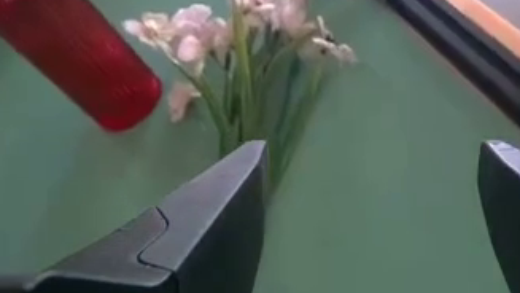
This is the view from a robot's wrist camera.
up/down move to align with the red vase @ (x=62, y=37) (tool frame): down 1.0 in
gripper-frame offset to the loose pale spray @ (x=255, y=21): left 2.4 in, down 0.9 in and forward 8.4 in
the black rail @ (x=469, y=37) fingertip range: 7.8 in
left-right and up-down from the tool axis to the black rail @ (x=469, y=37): right 2.6 in and down 1.0 in
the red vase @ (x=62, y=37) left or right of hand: left
